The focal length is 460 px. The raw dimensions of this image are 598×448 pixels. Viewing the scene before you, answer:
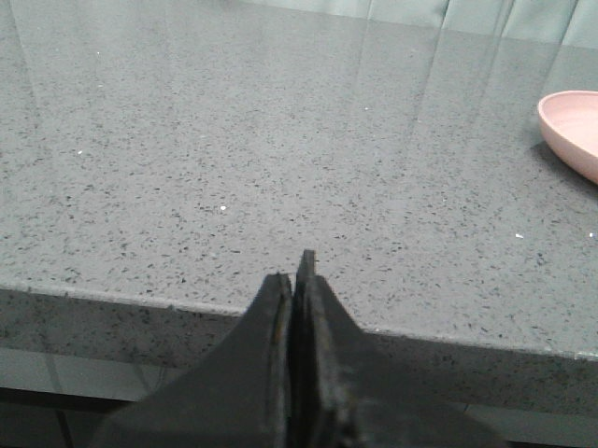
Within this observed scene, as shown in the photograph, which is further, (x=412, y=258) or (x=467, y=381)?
(x=412, y=258)

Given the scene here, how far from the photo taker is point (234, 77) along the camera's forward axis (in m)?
0.42

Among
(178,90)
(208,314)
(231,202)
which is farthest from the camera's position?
(178,90)

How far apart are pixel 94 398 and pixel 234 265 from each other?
3.22 inches

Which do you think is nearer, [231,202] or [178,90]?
[231,202]

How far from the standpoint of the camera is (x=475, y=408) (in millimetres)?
194

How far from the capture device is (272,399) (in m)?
0.07

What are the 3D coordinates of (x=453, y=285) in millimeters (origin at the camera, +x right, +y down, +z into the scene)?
(70, 37, 208)

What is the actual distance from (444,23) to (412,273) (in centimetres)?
61.4

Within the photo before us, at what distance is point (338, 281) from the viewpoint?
201mm

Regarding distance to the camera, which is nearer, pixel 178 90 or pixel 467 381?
pixel 467 381

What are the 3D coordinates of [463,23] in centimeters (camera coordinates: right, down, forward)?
(25.3, -27.7, 71.1)

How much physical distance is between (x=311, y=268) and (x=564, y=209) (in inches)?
8.80

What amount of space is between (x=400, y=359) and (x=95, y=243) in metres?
0.14

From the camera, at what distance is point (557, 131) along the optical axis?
31.2cm

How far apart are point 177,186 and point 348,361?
0.20 m

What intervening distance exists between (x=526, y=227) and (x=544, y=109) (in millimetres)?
156

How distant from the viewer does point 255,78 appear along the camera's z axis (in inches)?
16.57

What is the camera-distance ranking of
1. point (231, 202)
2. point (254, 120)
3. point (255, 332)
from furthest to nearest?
1. point (254, 120)
2. point (231, 202)
3. point (255, 332)

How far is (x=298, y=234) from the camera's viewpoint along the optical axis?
8.92 inches

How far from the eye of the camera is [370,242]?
228 mm

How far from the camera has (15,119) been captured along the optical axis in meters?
0.30

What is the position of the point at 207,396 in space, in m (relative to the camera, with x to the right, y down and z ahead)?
(-0.013, 0.027, 0.064)
